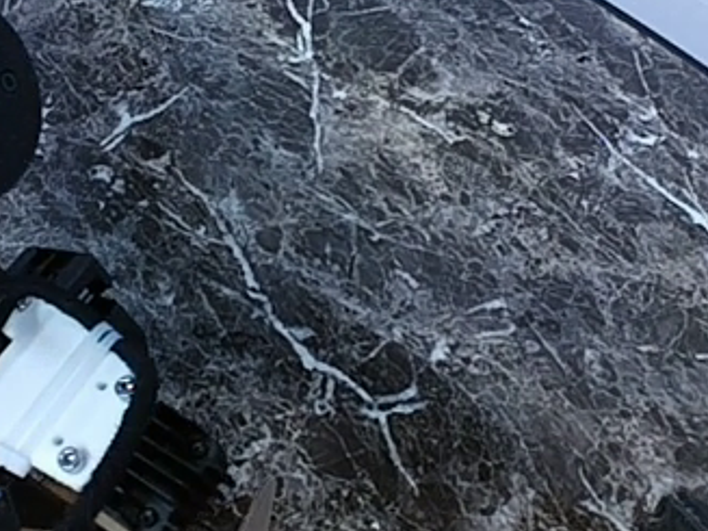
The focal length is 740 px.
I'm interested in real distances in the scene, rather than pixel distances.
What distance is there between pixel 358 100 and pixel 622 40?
225 mm

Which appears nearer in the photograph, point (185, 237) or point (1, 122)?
point (1, 122)

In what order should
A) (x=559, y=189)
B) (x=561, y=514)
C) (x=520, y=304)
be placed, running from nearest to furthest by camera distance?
(x=561, y=514), (x=520, y=304), (x=559, y=189)

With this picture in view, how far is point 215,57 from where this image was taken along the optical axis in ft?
1.574

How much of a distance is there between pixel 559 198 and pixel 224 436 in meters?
0.250

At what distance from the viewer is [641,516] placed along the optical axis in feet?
1.203

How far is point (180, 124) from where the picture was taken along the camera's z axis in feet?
1.483

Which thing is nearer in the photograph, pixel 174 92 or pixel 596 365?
pixel 596 365

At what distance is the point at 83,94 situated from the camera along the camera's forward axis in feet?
1.491

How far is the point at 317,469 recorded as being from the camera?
364mm

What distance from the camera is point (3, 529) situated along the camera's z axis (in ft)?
0.307

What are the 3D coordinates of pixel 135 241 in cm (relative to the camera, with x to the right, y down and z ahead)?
(-12.4, -1.2, 41.1)

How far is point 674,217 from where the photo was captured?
0.460 meters

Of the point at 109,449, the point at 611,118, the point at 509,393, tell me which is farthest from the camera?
the point at 611,118

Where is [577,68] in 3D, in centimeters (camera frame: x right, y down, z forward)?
(16.4, -14.1, 51.3)

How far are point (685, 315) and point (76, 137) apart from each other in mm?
394

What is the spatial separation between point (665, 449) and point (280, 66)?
1.119 feet

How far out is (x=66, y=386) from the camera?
0.651 ft

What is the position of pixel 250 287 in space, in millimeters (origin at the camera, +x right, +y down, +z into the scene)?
(-57, 12, 406)

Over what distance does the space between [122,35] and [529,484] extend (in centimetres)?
38.8

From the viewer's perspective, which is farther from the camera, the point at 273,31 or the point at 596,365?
the point at 273,31

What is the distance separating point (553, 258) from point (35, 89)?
0.333 m

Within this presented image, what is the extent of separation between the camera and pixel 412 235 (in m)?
0.433
